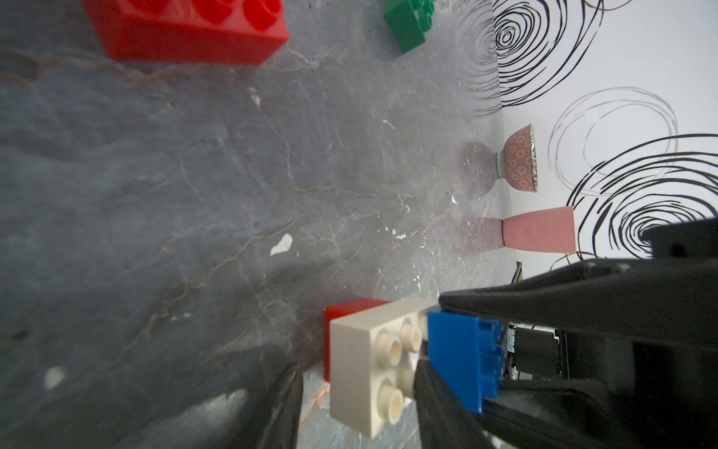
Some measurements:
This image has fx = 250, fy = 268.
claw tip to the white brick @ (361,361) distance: 1.7 cm
